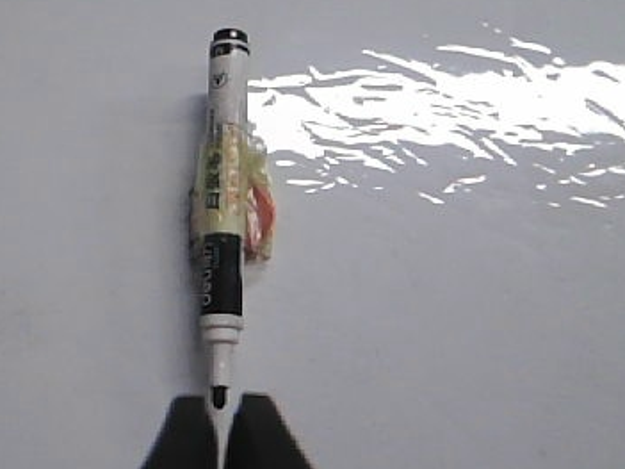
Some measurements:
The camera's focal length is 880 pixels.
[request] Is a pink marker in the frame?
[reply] no
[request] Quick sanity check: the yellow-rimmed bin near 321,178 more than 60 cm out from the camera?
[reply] not visible
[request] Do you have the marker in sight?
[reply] yes
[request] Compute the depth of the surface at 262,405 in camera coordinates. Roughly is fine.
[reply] 11 cm
